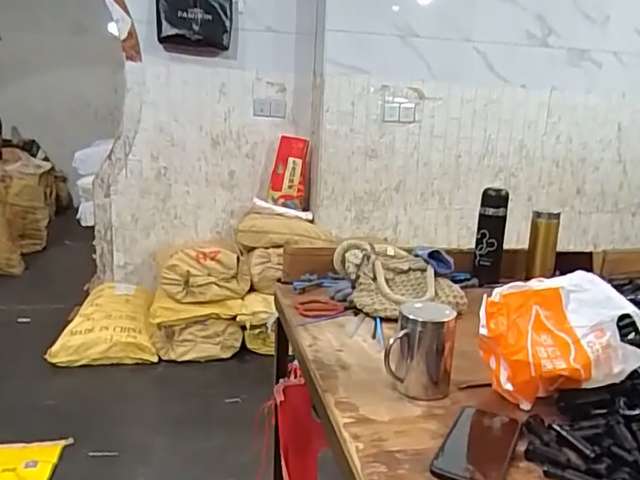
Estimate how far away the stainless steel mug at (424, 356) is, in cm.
77.3
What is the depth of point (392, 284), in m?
1.073
